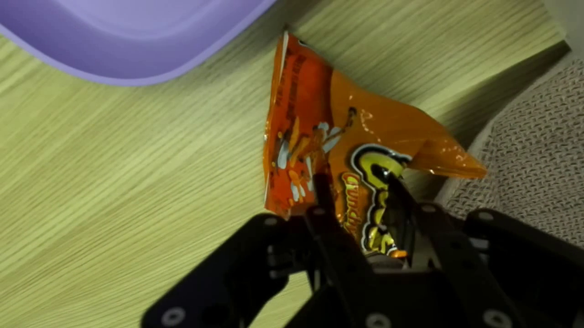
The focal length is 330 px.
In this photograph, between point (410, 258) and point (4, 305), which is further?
point (4, 305)

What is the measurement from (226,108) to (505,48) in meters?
0.16

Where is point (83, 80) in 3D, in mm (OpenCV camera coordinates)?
(-129, -51, 205)

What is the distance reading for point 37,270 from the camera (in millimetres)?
310

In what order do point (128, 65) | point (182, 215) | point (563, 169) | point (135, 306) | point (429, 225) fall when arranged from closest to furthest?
point (429, 225) → point (128, 65) → point (563, 169) → point (182, 215) → point (135, 306)

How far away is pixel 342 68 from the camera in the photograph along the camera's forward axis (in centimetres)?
19.5

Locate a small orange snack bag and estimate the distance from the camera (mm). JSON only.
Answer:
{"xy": [378, 118], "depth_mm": 154}

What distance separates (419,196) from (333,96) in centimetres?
12.5

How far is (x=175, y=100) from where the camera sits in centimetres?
21.0

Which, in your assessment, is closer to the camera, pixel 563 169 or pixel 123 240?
pixel 563 169

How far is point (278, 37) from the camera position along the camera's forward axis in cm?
18.5

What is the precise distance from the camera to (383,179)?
0.506ft

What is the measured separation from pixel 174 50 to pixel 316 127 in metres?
0.09

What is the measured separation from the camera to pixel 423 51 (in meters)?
0.19

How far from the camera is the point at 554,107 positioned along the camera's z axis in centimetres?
19.3

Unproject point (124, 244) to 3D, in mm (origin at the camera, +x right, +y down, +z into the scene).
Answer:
(-145, 68, 285)

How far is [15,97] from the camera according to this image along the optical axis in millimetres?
213

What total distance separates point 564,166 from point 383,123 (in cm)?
14.1
